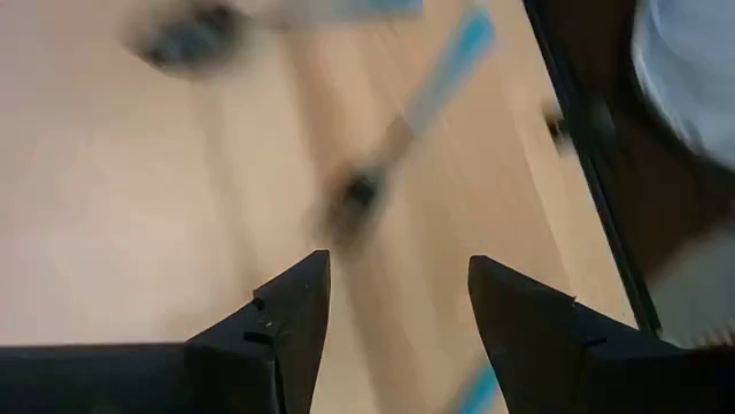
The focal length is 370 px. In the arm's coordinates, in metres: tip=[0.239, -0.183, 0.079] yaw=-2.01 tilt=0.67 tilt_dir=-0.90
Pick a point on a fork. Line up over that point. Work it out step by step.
Fork: at (385, 173)
Spot straight below the gripper: (337, 286)
Error right in the picture ≈ 0.025 m
Error up in the picture ≈ 0.062 m
Picture right, in the arm's axes = (cos(yaw), sin(yaw)) = (cos(-2.01), sin(-2.01)) = (-0.425, -0.905)
Picture up, in the arm's axes = (-sin(yaw), cos(yaw)) = (0.905, -0.425)
Move = error right · picture right + error up · picture up = 0.025 · (-0.425, -0.905) + 0.062 · (0.905, -0.425) = (0.045, -0.049) m
Target = tip + move = (0.239, -0.183) + (0.045, -0.049) = (0.284, -0.232) m
Length of the move = √(0.045² + (-0.049)²) = 0.067 m
Already lined up (within 0.02 m)? 0.067 ≥ 0.02, so no
